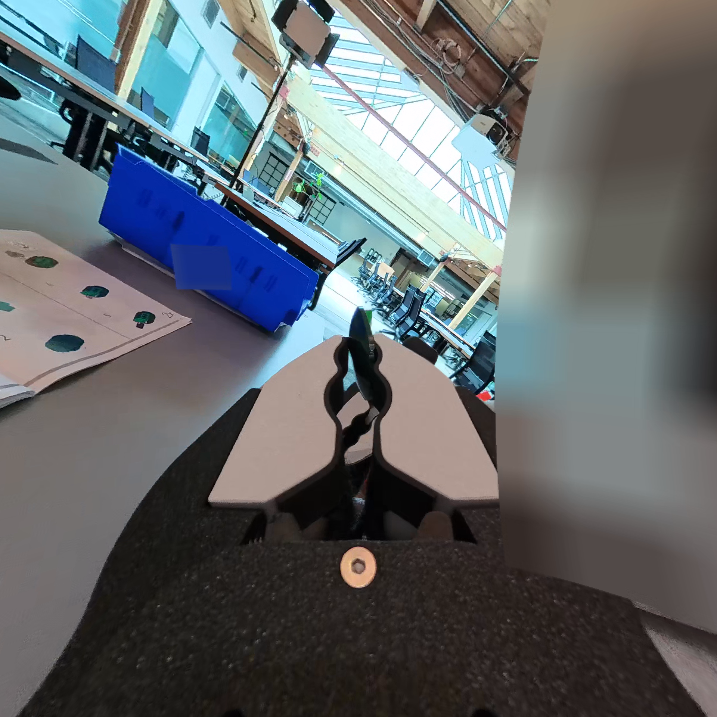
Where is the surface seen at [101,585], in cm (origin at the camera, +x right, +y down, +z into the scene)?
(-4.4, 3.9, 5.2)

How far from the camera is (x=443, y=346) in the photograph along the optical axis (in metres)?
4.227

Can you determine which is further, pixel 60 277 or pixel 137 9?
pixel 137 9

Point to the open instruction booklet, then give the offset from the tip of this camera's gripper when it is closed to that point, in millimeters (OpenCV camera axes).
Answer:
(77, 310), offset (-243, -33, 116)

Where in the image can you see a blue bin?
[217,248]

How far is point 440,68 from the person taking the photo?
129.31 inches

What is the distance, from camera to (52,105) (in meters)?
3.618

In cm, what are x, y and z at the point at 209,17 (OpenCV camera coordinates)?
(-241.7, -554.0, 488.5)

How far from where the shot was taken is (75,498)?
148 millimetres

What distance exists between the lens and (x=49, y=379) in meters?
0.187

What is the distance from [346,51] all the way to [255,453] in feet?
21.719

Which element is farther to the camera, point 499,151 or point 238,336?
point 499,151

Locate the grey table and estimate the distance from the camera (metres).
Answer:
(116,427), 0.193 metres

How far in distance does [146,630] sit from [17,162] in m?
0.706

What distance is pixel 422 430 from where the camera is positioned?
0.080 m

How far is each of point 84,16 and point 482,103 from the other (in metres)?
4.871

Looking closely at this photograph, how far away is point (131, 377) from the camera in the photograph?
23.5cm

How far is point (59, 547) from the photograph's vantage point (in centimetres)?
13.0

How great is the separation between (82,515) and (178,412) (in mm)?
95

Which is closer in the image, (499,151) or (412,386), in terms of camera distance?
(412,386)
